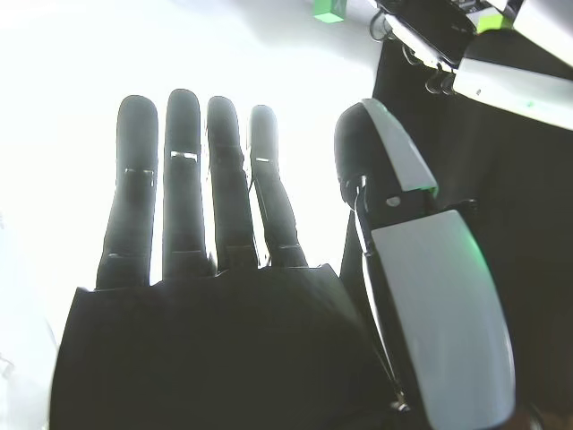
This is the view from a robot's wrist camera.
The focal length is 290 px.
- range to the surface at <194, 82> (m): 0.332
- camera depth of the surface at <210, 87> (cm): 34.4
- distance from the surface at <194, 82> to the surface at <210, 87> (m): 0.020
